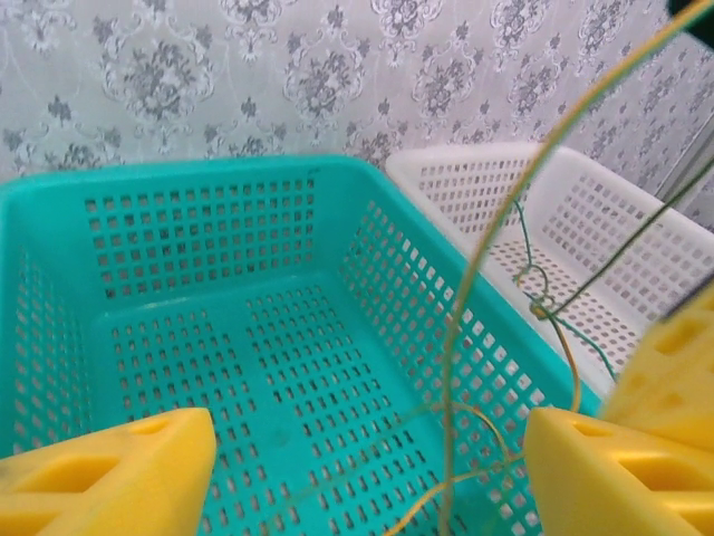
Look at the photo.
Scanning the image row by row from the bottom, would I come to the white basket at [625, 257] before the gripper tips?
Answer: no
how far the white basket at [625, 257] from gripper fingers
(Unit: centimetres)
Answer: 44.8 centimeters
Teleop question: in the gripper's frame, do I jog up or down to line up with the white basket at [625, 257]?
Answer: down
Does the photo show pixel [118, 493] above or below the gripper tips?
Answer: below
